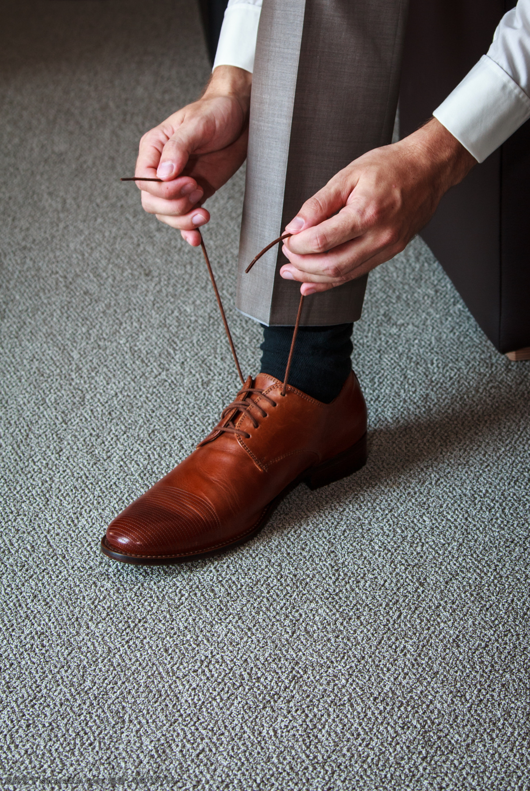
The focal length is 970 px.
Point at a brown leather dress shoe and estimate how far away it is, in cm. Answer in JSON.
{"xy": [244, 474], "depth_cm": 85.5}
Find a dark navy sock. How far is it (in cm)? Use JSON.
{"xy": [310, 357], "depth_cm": 87.6}
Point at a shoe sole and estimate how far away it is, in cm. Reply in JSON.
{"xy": [308, 476], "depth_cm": 90.7}
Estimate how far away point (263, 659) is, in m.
0.789
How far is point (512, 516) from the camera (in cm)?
88.3
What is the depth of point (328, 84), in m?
0.793
